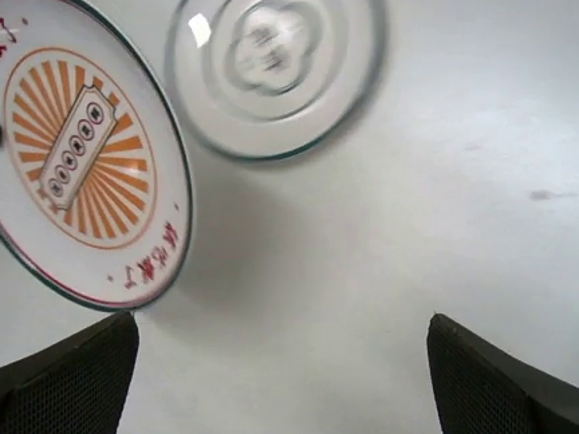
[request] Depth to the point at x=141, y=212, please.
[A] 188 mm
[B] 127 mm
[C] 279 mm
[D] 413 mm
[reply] C
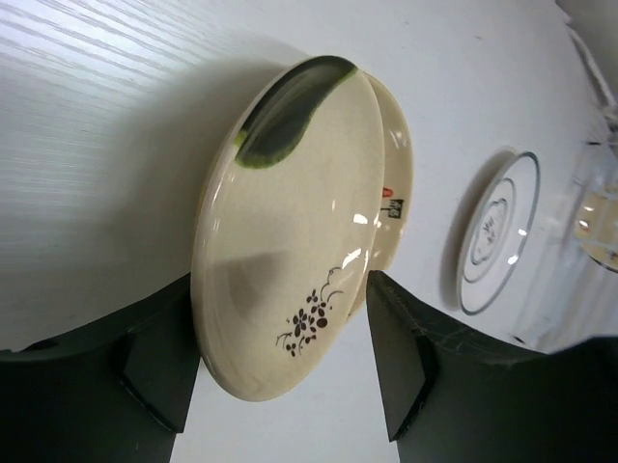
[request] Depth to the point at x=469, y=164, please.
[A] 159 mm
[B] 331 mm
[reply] B
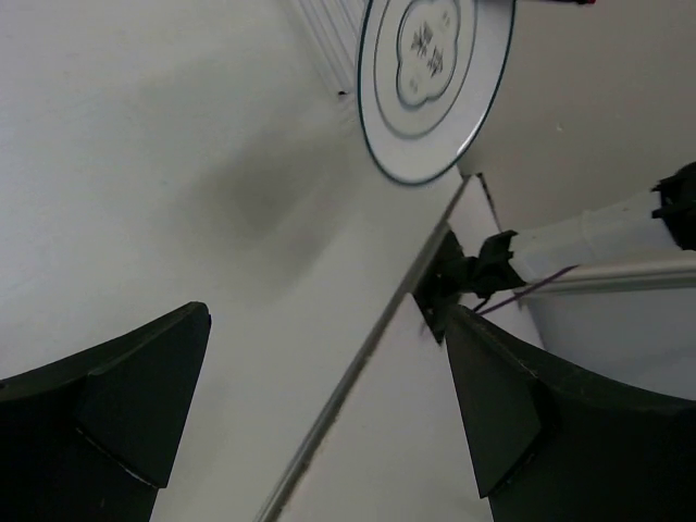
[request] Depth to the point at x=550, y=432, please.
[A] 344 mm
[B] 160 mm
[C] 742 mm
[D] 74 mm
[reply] D
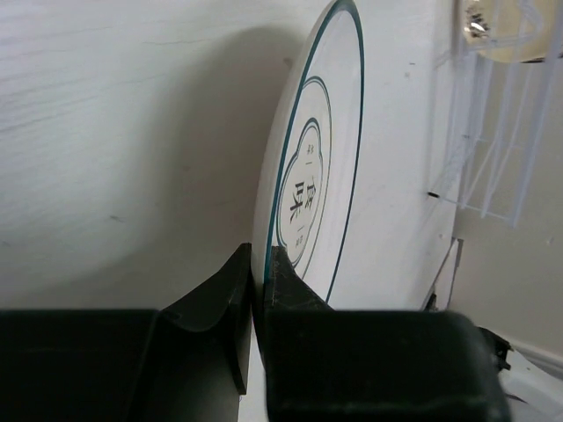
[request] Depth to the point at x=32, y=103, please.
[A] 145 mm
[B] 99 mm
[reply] B
